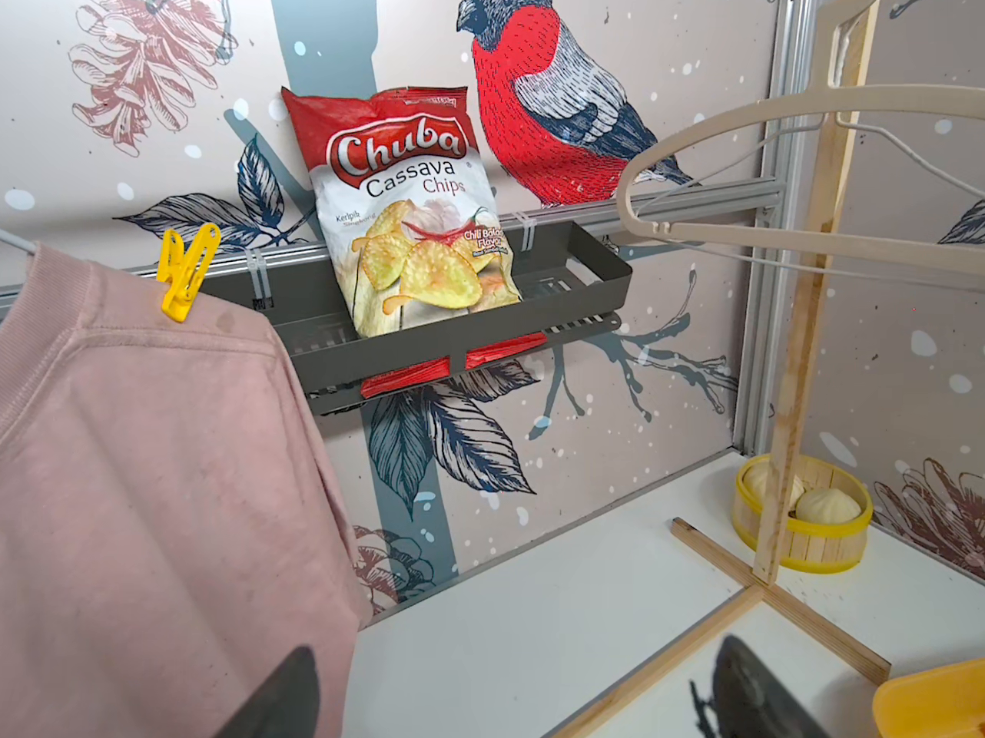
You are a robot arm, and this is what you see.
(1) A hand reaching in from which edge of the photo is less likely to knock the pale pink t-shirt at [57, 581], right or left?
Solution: right
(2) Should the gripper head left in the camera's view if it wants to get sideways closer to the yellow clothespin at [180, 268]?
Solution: yes
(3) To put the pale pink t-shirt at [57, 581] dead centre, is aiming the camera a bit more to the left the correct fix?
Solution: yes
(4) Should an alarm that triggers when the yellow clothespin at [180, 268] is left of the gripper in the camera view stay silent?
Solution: no
